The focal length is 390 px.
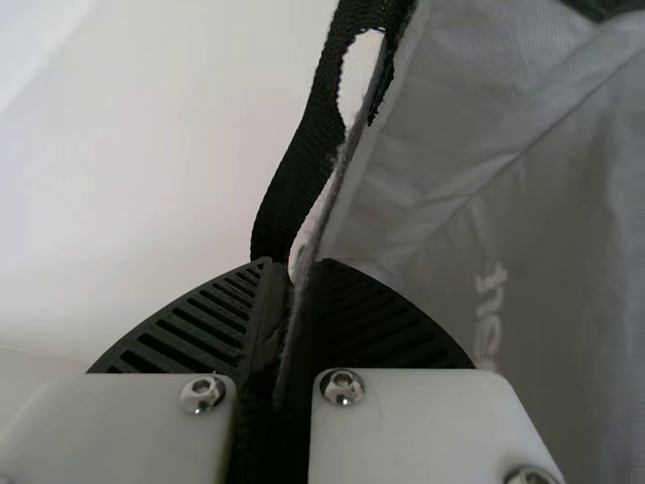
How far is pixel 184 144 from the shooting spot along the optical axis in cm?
40.3

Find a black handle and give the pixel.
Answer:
(302, 171)

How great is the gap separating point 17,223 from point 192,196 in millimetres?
197

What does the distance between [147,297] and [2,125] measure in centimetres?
29.2

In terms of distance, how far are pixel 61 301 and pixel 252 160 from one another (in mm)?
356

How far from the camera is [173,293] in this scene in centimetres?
58.0

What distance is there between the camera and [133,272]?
0.529 meters

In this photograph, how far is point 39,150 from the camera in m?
0.381

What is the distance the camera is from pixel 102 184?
0.420 metres

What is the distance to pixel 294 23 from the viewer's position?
33.5 cm

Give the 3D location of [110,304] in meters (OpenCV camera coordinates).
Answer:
(-0.310, 0.100, 0.570)

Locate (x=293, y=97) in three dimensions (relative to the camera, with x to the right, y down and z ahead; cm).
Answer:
(-2.8, -13.6, 38.6)

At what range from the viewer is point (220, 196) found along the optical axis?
0.461m

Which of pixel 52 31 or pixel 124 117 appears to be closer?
pixel 52 31

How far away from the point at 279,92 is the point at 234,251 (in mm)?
238

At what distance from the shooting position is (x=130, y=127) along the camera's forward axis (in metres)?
0.378

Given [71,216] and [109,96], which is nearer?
[109,96]

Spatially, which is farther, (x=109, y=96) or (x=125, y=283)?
(x=125, y=283)
